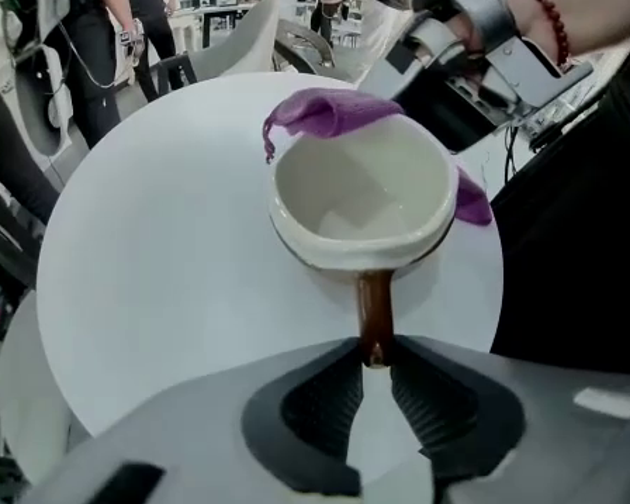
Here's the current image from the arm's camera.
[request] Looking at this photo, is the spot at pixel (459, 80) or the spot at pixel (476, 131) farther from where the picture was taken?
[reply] the spot at pixel (476, 131)
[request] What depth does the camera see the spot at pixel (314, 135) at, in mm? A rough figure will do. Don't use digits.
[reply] one hundred twenty-one millimetres
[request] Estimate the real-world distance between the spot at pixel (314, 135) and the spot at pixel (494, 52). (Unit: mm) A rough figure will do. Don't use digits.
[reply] one hundred twenty-six millimetres
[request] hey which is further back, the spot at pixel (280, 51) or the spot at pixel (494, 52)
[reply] the spot at pixel (280, 51)
